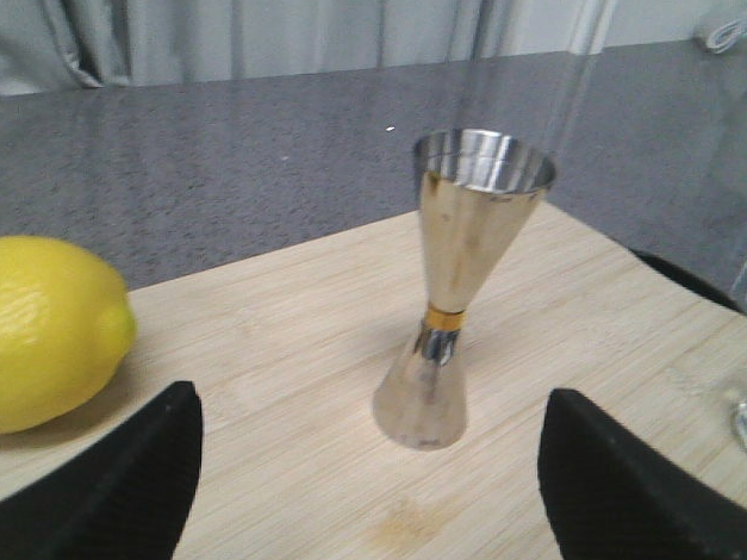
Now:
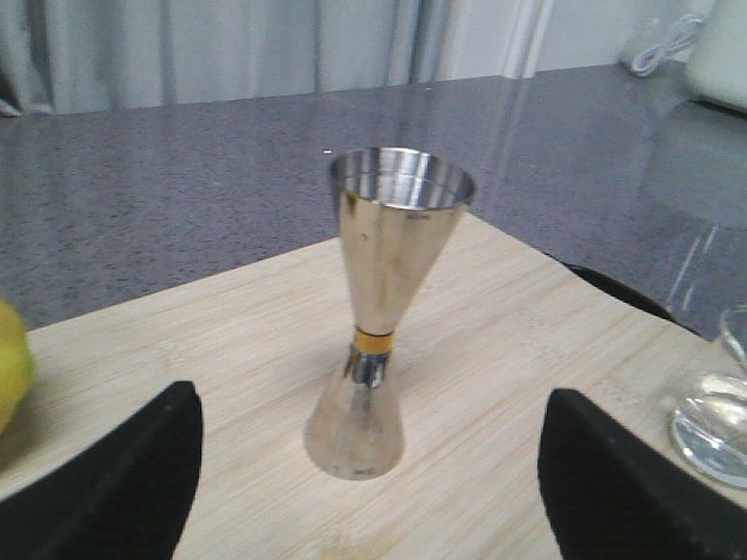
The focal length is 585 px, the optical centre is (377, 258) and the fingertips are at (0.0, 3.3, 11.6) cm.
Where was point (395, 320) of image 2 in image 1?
[467, 299]
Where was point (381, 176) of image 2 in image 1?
[461, 158]
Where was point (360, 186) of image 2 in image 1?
[442, 167]
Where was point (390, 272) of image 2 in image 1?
[466, 252]
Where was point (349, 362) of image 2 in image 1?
[419, 338]
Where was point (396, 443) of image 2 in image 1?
[460, 418]
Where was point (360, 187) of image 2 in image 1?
[441, 168]
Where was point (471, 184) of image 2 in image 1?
[552, 168]
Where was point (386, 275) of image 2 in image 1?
[462, 255]
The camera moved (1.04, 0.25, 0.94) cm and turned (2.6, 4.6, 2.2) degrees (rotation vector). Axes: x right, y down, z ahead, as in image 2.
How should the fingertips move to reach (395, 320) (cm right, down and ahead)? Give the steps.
In image 1: (467, 299)
Lens distortion: small
Without the rotation = (467, 299) rotated by (-2.6, -4.6, -2.2) degrees = (422, 323)
Parallax in x = 422 - 395 = 27 px
Pixels from centre = 422 - 377 = 45 px
Depth = (focal length · move right - pixels from centre · move ahead) / parallax = (585 · 1.04 - 45 · 0.94) / 27 = (608.4 - 42.3) / 27 = 566.1 / 27 = 21.0 cm
Right of the camera = (x - centre x) · depth / focal length = (395 - 377) · 21.0 / 585 = 0.6 cm
Down from the camera = (y - centre y) · depth / focal length = (320 - 258) · 21.0 / 585 = 2.2 cm
From the fingertips = (right, down, depth) - fingertips = (0.6, 2.2, 21.0) - (0.0, 3.3, 11.6) = (0.6, -1.1, 9.4) cm
Would the fingertips close on that exact spot? no
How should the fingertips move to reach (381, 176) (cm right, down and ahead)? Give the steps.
In image 1: (461, 158)
Lens distortion: small
Without the rotation = (461, 158) rotated by (-2.6, -4.6, -2.2) degrees = (410, 184)
Parallax in x = 410 - 381 = 29 px
Pixels from centre = 410 - 377 = 33 px
Depth = (focal length · move right - pixels from centre · move ahead) / parallax = (585 · 1.04 - 33 · 0.94) / 29 = (608.4 - 31.02) / 29 = 577.38 / 29 = 19.9 cm
Right of the camera = (x - centre x) · depth / focal length = (381 - 377) · 19.9 / 585 = 0.1 cm
Down from the camera = (y - centre y) · depth / focal length = (176 - 258) · 19.9 / 585 = -2.8 cm
From the fingertips = (right, down, depth) - fingertips = (0.1, -2.8, 19.9) - (0.0, 3.3, 11.6) = (0.1, -6.1, 8.3) cm
Would the fingertips close on that exact spot? no
